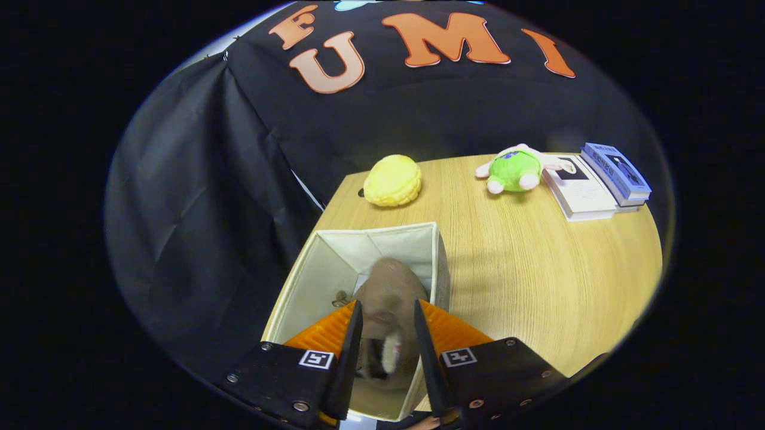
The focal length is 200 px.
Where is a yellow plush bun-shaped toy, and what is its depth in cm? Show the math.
Location: (393, 180)
Edge pixels: (364, 181), (422, 181)
Size in pixels = 422 − 364 = 58 px
Physical size ≈ 14.8 cm
Depth = focal length × physical size ÷ size in pixels = 200 × 14.8 ÷ 58 = 51.0 cm
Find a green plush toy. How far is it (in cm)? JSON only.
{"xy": [514, 169], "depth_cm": 34.6}
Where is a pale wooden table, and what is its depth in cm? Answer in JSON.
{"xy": [538, 263], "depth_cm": 28.4}
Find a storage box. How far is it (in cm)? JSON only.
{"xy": [310, 280], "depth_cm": 26.3}
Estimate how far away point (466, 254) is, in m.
0.364
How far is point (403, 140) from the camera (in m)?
0.688
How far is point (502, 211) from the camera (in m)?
0.400
